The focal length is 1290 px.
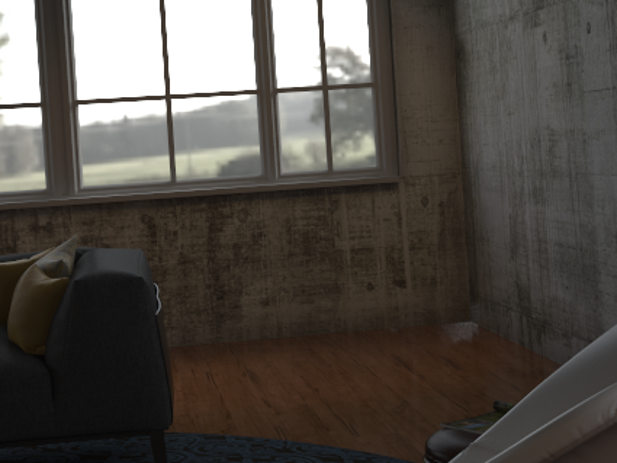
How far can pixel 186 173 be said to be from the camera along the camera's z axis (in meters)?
8.13

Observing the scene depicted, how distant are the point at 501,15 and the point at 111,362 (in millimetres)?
3612

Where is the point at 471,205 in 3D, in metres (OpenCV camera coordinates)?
(1.03, -0.17, 8.19)

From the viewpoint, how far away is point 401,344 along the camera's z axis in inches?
303

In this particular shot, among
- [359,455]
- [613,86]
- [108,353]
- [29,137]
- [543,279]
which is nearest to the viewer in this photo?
[108,353]

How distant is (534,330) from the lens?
716cm

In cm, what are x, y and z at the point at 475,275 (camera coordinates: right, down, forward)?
(106, 27, 822)

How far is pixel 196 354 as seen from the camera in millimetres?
7776

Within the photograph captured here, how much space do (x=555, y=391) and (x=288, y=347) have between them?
5.18 m

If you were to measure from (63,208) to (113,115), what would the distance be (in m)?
0.66

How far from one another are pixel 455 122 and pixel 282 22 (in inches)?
50.8

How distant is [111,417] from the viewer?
15.3ft

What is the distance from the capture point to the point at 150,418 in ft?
15.4

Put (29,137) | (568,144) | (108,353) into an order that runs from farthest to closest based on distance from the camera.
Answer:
(29,137), (568,144), (108,353)

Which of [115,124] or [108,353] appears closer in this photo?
[108,353]

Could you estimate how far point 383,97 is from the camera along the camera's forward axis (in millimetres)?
8261

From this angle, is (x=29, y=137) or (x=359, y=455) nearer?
(x=359, y=455)

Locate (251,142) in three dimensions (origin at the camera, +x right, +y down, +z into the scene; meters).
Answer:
(-0.36, -0.57, 8.18)

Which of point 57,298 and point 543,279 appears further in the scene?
point 543,279

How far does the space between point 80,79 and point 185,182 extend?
36.2 inches

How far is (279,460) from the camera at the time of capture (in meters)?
5.16

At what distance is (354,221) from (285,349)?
3.27 ft

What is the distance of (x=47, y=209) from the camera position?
7938mm
